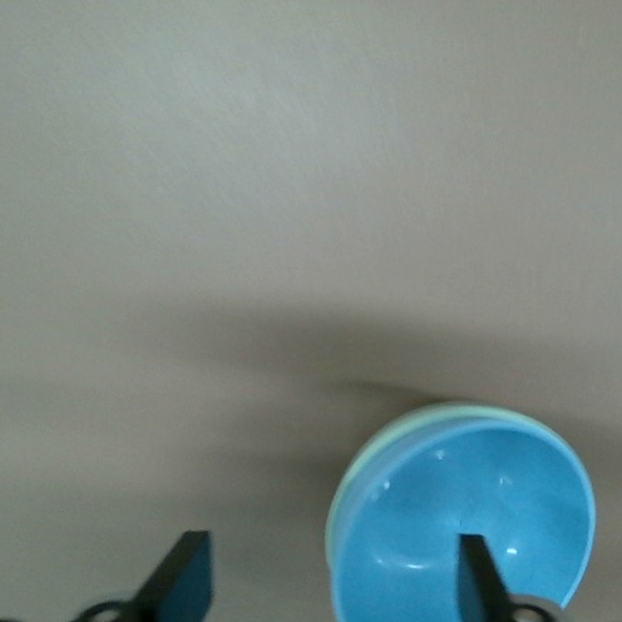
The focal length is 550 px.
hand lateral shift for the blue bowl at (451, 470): Right by 0.056 m.
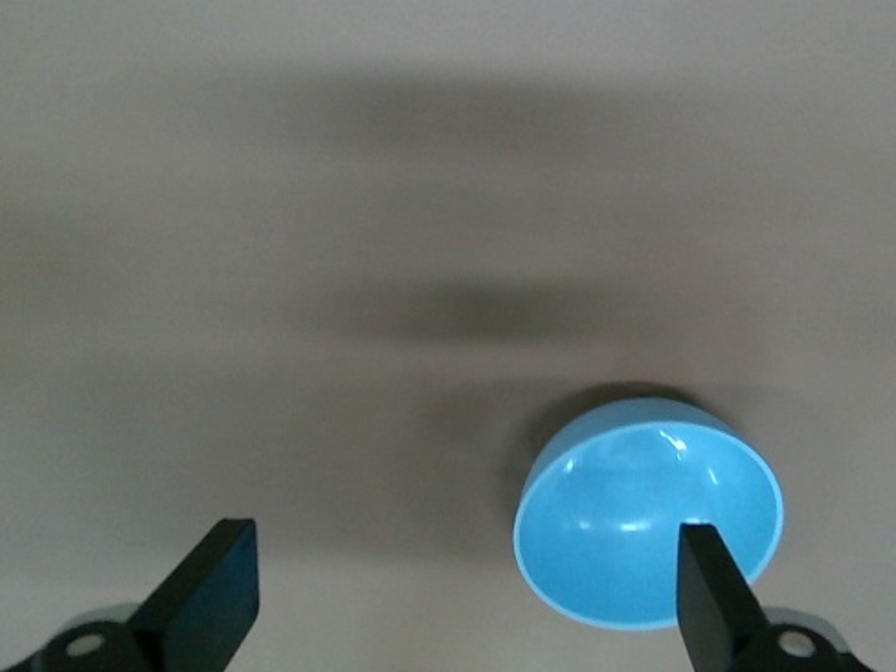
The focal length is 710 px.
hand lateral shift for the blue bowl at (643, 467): Right by 0.080 m.
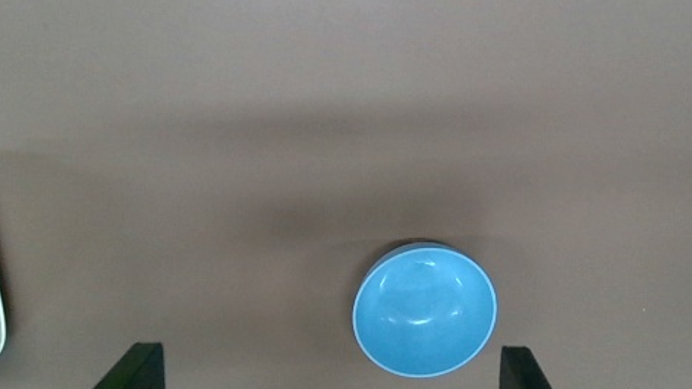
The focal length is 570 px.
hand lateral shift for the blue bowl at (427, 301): Right by 0.066 m.
